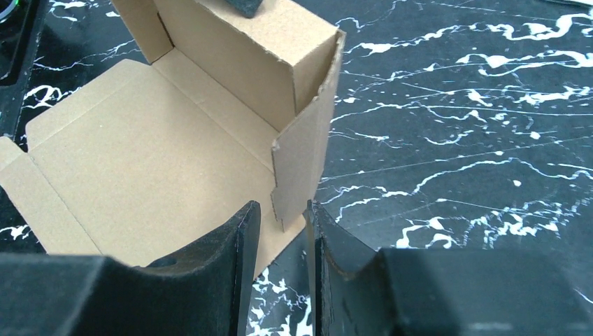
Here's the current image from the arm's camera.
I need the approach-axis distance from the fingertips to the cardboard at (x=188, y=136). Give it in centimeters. 10.9 centimeters.
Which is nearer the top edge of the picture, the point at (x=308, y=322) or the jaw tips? The jaw tips.
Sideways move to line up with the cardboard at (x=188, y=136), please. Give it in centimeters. Left: 8.4 centimeters.
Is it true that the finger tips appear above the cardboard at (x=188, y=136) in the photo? No.
